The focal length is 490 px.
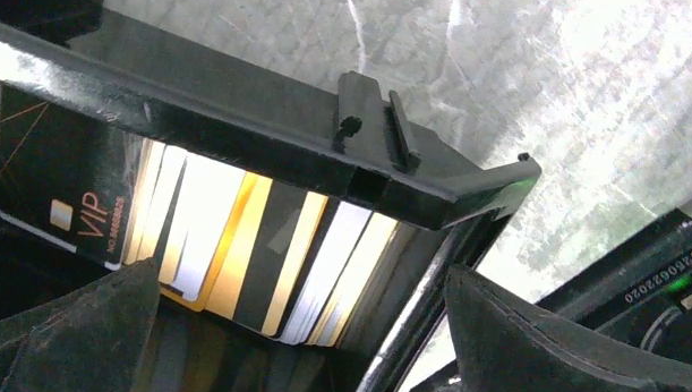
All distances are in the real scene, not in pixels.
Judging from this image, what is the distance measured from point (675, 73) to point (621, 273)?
0.079 m

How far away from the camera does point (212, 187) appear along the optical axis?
17.1 cm

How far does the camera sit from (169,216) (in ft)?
0.579

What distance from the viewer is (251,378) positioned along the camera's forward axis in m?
0.177

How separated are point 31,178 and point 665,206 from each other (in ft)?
0.763

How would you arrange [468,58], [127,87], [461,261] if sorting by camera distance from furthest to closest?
[468,58]
[461,261]
[127,87]

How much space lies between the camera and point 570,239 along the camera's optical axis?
19.4 centimetres

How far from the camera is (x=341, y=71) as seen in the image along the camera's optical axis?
0.165m

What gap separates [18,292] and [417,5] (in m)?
0.162

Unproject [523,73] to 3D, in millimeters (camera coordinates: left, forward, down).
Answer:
(-58, 165, -40)

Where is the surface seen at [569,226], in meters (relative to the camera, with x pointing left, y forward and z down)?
(-0.084, 0.191, 0.012)

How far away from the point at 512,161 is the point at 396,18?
65 mm

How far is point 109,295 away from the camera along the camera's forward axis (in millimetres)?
112

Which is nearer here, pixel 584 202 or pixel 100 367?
pixel 100 367

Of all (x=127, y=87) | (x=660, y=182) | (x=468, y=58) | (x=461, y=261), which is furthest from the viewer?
(x=660, y=182)

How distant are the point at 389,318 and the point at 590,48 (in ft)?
0.352

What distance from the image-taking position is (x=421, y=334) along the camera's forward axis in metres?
0.150

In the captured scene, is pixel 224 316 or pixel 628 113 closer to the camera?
pixel 628 113

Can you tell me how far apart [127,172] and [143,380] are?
71 mm

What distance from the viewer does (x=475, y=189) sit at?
111 mm

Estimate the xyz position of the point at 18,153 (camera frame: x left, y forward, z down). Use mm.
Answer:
(116, 166, -15)

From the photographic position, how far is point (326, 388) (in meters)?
0.181

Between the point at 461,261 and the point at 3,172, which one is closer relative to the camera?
the point at 461,261
